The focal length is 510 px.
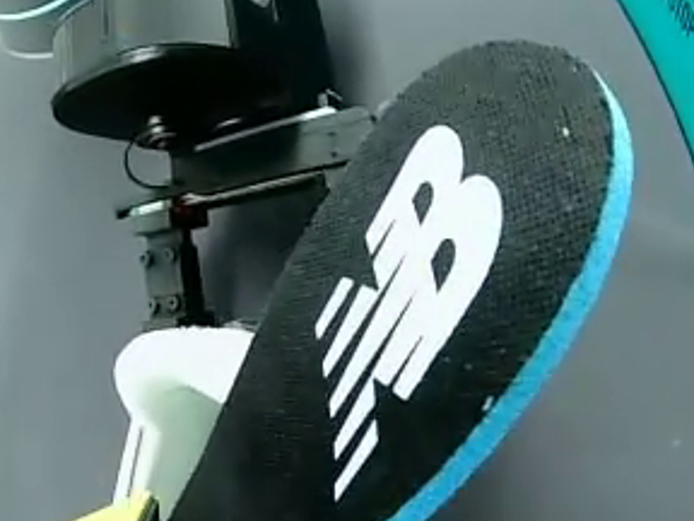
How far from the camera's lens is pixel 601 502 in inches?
6.79

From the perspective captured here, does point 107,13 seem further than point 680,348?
No

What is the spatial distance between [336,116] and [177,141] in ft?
0.182

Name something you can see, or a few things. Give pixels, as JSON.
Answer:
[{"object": "insole", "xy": [401, 324]}]

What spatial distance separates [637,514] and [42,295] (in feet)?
1.159

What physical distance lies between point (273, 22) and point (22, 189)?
29.4cm

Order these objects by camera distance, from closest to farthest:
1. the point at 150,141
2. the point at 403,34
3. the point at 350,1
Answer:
the point at 150,141 < the point at 403,34 < the point at 350,1

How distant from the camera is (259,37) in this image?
13.7cm

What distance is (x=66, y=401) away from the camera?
250 millimetres

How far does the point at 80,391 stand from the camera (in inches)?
9.85

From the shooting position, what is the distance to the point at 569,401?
0.629 feet

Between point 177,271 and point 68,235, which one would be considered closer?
point 177,271

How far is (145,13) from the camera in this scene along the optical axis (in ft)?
0.377

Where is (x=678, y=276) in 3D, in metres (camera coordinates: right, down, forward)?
(0.154, 0.003, 0.198)

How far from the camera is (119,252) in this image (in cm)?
28.0

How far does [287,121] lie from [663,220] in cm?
17.8

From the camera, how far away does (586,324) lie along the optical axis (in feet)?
0.662

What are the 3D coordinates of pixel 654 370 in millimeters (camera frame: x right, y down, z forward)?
(135, 42, 186)
